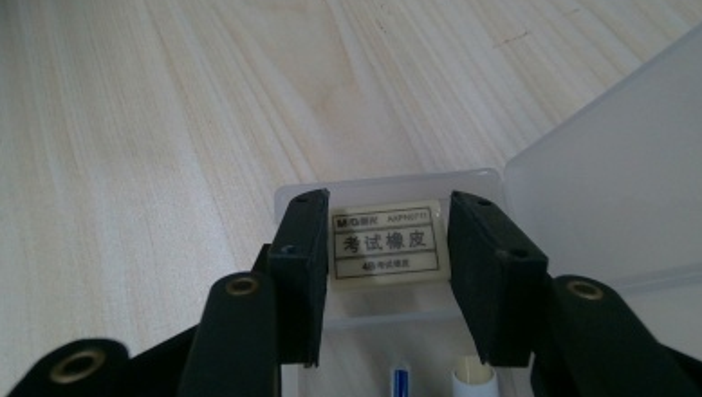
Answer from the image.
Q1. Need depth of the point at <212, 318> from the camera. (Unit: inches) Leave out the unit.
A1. 2.4

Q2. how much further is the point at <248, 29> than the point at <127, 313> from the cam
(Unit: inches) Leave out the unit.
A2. 1.6

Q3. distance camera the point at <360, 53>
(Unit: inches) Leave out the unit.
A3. 6.5

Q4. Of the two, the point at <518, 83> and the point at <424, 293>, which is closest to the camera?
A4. point at <424, 293>

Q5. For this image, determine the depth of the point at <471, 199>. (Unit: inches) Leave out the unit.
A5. 3.7

